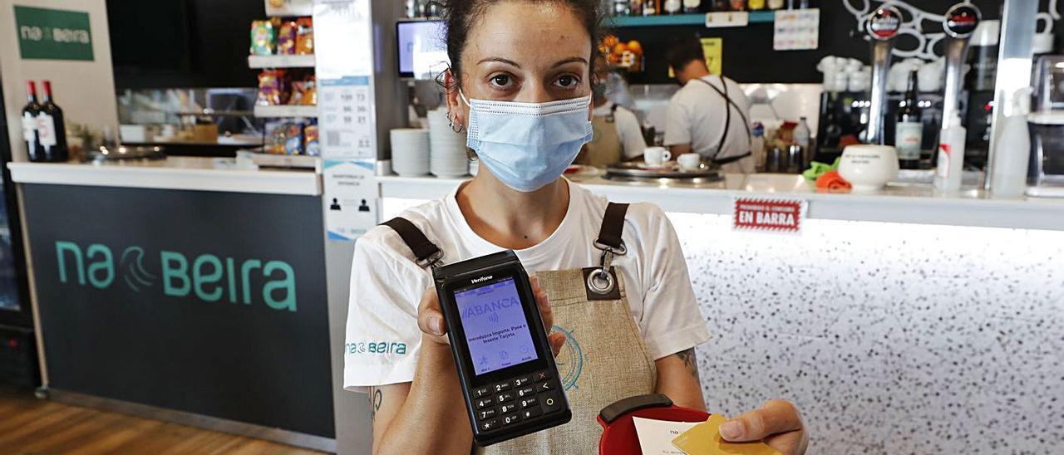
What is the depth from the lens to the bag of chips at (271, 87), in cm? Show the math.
Opposite edges: (273, 69), (273, 105)
Actual size parallel to the image plane ~ 15.7 cm
Apparent size = 105 - 69 = 36 px
Focal length ~ 740 px
Distance from the camera = focal length * actual size / apparent size = 740 * 15.7 / 36 = 322.7 cm
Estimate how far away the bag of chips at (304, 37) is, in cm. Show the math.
Opposite edges: (304, 17), (305, 54)
Actual size parallel to the image plane ~ 15.2 cm
Apparent size = sqrt((305 - 304)**2 + (54 - 17)**2) = 37 px
Distance from the camera = focal length * actual size / apparent size = 740 * 15.2 / 37 = 304.0 cm
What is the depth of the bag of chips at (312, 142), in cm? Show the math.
Opposite edges: (311, 124), (313, 156)
Actual size parallel to the image plane ~ 13.5 cm
Apparent size = sqrt((313 - 311)**2 + (156 - 124)**2) = 32 px
Distance from the camera = focal length * actual size / apparent size = 740 * 13.5 / 32 = 312.2 cm
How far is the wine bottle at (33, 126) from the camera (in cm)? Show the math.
Opposite edges: (27, 80), (34, 161)
Actual size parallel to the image plane ~ 38.8 cm
Apparent size = sqrt((34 - 27)**2 + (161 - 80)**2) = 81 px
Distance from the camera = focal length * actual size / apparent size = 740 * 38.8 / 81 = 354.5 cm
